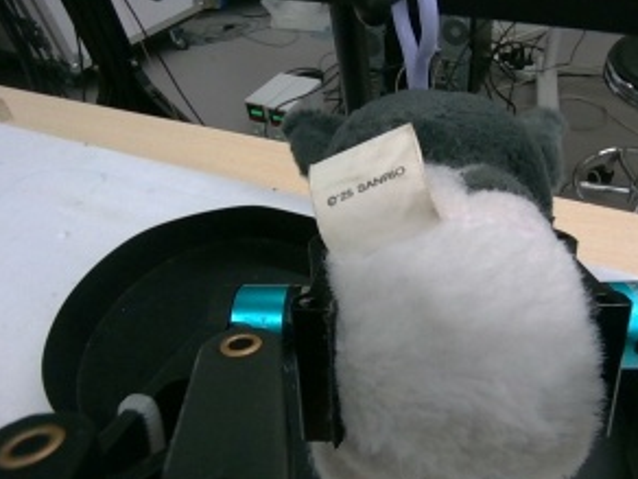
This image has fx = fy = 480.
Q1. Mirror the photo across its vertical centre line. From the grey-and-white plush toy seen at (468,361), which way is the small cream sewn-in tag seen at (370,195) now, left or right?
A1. right

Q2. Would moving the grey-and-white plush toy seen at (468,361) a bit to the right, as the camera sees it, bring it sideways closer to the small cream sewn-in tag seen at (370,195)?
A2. no

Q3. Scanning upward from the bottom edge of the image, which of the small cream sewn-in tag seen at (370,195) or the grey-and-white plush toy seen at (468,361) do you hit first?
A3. the grey-and-white plush toy

